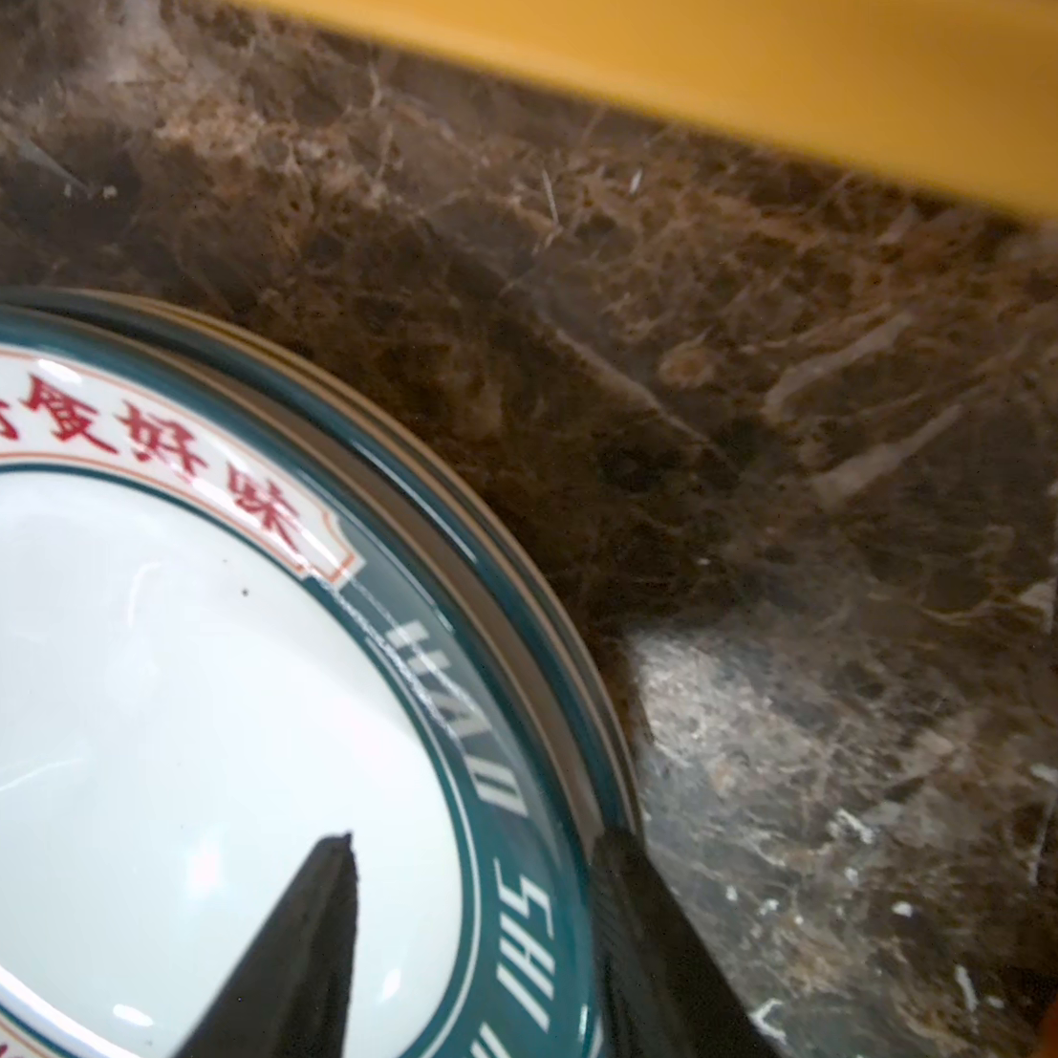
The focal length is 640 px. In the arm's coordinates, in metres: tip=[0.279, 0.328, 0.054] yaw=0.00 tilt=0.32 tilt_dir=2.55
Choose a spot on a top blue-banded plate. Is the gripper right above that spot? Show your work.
Top blue-banded plate: pixel (70, 619)
Spot straight below the gripper: (484, 817)
Gap right in the picture ~ -0.090 m
Gap up in the picture ~ 0.017 m
Picture right, in the arm's axes = (cos(yaw), sin(yaw)) = (cos(0.00), sin(0.00)) = (1.000, 0.000)
Picture up, in the arm's axes = (-sin(yaw), cos(yaw)) = (0.000, 1.000)
Move = gap right * picture right + gap up * picture up = -0.090 * (1.000, 0.000) + 0.017 * (0.000, 1.000) = (-0.090, 0.017) m
New position = tip + move = (0.279, 0.328) + (-0.090, 0.017) = (0.189, 0.345) m
Distance to move = sqrt((-0.090)**2 + 0.017**2) = 0.092 m
Lined up (within 0.02 m)? 0.092 >= 0.02, so no
